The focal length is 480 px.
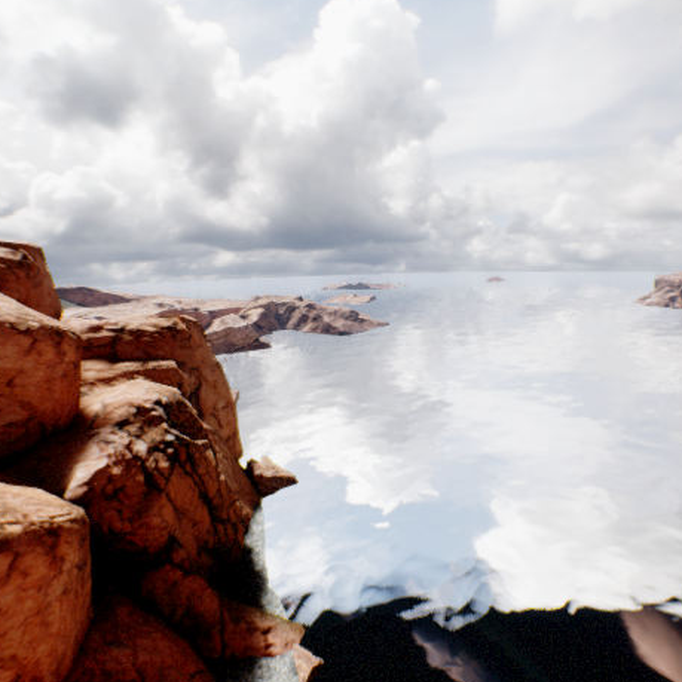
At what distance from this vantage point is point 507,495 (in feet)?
169

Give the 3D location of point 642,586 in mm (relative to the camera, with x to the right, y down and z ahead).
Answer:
(23883, 19424, 36990)

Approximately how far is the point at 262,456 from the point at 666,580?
1786 inches

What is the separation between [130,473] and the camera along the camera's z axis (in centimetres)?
3222

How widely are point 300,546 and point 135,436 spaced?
18938 mm

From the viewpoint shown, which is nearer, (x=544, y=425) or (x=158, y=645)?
(x=158, y=645)

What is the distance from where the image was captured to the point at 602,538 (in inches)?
1702

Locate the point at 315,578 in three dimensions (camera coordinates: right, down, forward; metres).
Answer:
(-2.05, 19.82, 39.93)

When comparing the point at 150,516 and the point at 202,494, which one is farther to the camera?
the point at 202,494

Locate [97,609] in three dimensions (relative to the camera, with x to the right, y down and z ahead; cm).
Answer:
(-1387, 1538, 2789)

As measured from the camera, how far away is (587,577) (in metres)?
38.3

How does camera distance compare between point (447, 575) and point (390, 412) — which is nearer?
point (447, 575)

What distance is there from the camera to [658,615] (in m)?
34.0

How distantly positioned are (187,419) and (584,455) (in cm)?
4904

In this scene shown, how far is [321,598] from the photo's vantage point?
37.7 metres

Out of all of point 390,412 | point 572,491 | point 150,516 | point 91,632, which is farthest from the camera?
point 390,412

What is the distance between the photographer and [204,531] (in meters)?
37.7

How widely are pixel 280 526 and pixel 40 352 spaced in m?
26.9

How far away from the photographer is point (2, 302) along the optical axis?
1366 inches

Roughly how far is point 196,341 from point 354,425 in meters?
27.5

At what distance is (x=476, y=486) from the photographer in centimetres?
5372

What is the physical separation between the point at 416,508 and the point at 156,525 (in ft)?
89.6

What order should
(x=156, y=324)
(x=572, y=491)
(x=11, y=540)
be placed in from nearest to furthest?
(x=11, y=540)
(x=572, y=491)
(x=156, y=324)
